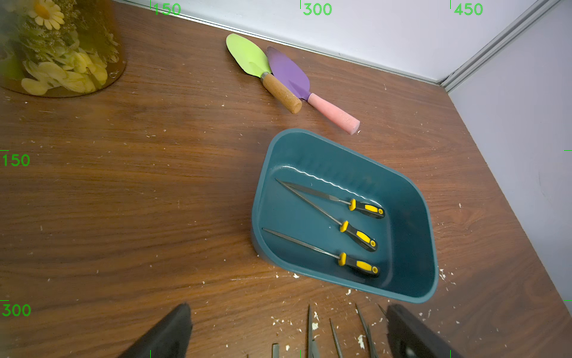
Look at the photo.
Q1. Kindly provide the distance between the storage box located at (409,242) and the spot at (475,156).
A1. About 47.2cm.

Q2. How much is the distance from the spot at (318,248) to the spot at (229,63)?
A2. About 32.1cm.

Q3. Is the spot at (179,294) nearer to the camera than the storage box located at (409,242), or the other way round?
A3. The spot at (179,294).

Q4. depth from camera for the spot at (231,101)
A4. About 31.8cm.

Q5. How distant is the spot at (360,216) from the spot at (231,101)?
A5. About 26.8cm.

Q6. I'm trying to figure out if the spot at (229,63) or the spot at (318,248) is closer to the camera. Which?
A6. The spot at (318,248).

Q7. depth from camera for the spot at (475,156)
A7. About 56.3cm.

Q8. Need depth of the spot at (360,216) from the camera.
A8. About 32.2cm.

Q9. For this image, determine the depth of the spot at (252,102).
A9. About 33.2cm.

